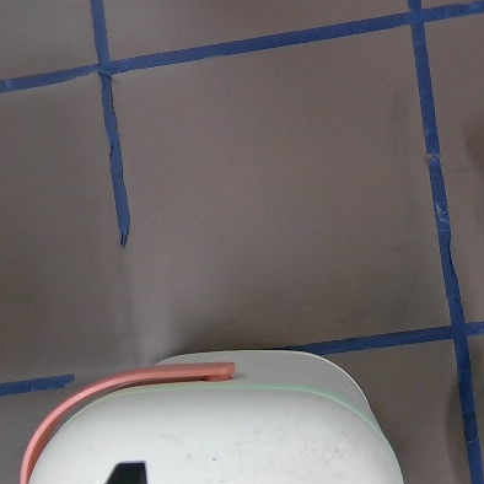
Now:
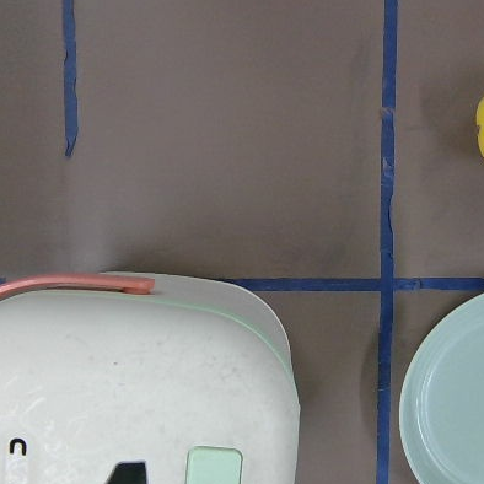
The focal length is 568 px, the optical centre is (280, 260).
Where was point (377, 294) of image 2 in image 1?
[450, 342]
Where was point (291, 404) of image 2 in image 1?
[398, 479]
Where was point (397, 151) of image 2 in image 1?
[449, 195]
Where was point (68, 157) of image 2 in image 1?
[123, 246]
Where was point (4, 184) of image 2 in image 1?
[64, 281]
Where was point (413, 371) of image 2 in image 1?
out of view
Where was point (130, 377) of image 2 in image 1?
[231, 472]
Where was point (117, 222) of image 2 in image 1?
[178, 304]
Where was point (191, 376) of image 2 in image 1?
[293, 463]
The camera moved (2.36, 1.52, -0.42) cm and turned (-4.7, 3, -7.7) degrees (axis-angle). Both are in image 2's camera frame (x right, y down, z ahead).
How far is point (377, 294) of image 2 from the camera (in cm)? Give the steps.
In image 1: (450, 342)
Lens distortion: small
Without the rotation = (450, 342) rotated by (4.7, -3, 7.7) degrees = (408, 314)
Shift in x = 408 − 377 = 31 px
Pixels from centre = 408 − 280 = 128 px
Depth = (focal length × move right − pixels from centre × move ahead) ÷ shift = (568 × 2.36 − 128 × (-0.42)) ÷ 31 = (1340.48 − (-53.76)) ÷ 31 = 1394.24 ÷ 31 = 45.0 cm
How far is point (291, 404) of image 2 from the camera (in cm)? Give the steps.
In image 1: (398, 479)
Lens distortion: small
Without the rotation = (398, 479) rotated by (4.7, -3, 7.7) degrees = (338, 437)
Shift in x = 338 − 291 = 47 px
Pixels from centre = 338 − 280 = 58 px
Depth = (focal length × move right − pixels from centre × move ahead) ÷ shift = (568 × 2.36 − 58 × (-0.42)) ÷ 47 = (1340.48 − (-24.36)) ÷ 47 = 1364.84 ÷ 47 = 29.0 cm
